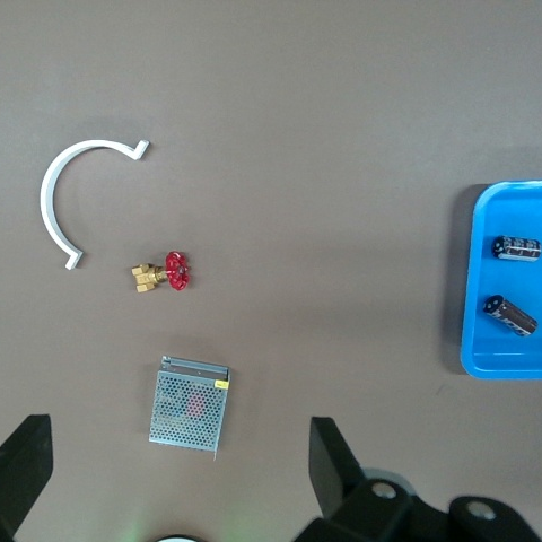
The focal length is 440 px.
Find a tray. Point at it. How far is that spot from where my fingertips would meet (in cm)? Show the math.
Where the fingertips would meet: at (180, 441), depth: about 16.4 cm
Tray: at (517, 281), depth: about 59.0 cm
Forward = object depth - fingertip depth = 59.0 - 16.4 = 42.6 cm
Right of the fingertips: about 43.2 cm
Down from the fingertips: about -5.4 cm
Total distance = sqrt(forward^2 + right^2 + down^2) = sqrt(42.6^2 + 43.2^2 + (-5.4)^2) = 60.9 cm
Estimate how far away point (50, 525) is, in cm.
69.8
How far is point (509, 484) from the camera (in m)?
0.652
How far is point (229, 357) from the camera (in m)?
0.631
